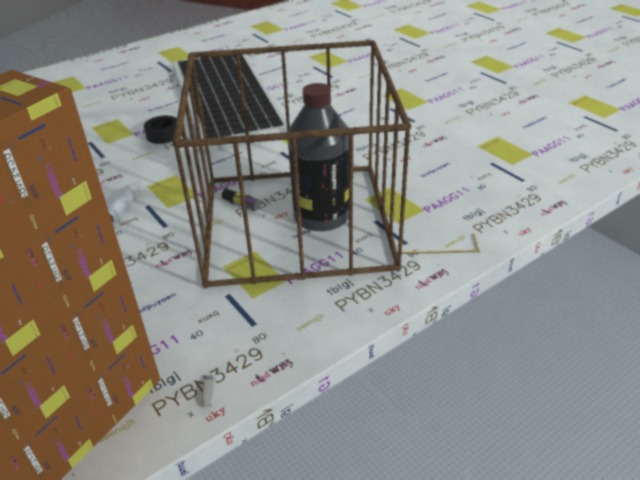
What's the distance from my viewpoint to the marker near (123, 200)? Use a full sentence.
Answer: The marker near (123, 200) sits 75.7 cm from the camera.
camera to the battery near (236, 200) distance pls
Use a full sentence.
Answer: The battery near (236, 200) lies at roughly 75.7 cm from the camera.
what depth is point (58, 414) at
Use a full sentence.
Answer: The estimated depth of point (58, 414) from the camera is 46.1 cm.
